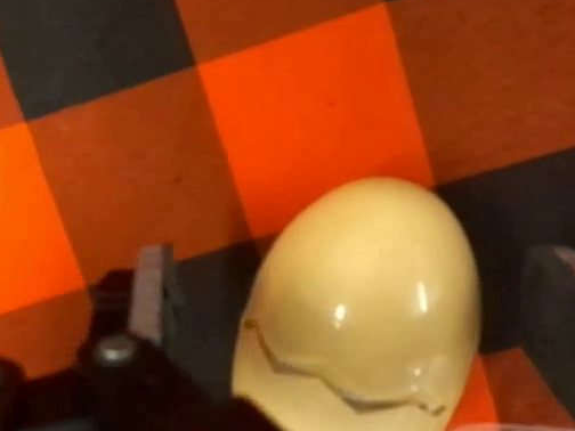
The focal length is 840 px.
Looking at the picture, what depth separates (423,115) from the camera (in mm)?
181

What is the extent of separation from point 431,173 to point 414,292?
0.115ft

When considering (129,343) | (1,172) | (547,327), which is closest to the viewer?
(129,343)

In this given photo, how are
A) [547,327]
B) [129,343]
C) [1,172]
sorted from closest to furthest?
[129,343]
[547,327]
[1,172]

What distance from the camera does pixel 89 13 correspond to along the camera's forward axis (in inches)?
6.85

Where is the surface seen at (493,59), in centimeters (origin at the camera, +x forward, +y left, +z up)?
(17.8, -4.2, 3.2)

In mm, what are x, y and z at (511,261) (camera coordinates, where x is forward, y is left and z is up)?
(190, -49, -10)

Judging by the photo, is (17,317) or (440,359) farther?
(17,317)

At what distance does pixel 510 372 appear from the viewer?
0.20m

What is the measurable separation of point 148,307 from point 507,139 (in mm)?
89

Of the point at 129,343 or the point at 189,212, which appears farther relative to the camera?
the point at 189,212

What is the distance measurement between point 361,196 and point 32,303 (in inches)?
3.28

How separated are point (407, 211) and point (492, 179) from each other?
0.101ft

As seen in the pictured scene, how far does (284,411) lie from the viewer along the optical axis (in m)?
0.16

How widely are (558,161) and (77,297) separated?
11.1 centimetres

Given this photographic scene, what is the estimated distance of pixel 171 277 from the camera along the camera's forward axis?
0.15m

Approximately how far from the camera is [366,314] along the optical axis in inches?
6.24

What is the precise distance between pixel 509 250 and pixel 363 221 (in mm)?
44

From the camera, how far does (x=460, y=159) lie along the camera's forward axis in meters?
0.18

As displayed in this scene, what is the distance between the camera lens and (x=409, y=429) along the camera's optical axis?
0.16 metres

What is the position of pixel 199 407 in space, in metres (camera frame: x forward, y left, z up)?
(0.103, 0.011, -0.024)

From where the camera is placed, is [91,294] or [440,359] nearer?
[440,359]

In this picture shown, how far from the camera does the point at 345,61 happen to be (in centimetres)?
17.7
